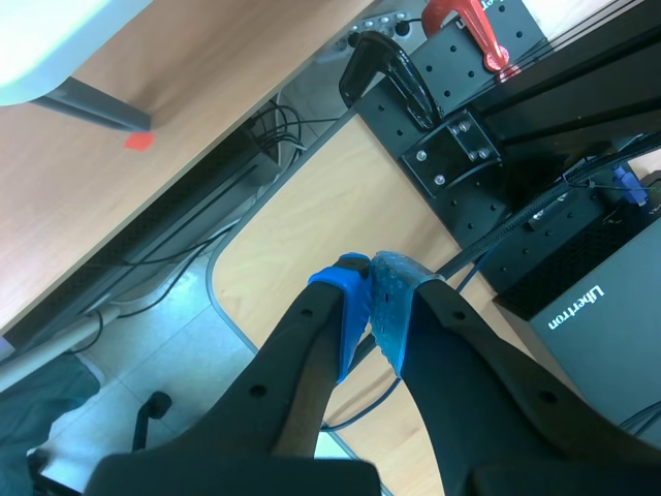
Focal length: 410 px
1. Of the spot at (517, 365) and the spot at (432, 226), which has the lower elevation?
spot at (432, 226)
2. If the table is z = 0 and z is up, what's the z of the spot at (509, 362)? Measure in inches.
13.8
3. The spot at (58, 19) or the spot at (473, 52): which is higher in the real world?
spot at (58, 19)
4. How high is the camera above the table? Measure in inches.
16.6
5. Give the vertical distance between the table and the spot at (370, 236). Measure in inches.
0.0
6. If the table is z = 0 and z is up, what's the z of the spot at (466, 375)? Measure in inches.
13.5
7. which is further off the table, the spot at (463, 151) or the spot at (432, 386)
spot at (432, 386)
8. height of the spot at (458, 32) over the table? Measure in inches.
0.7
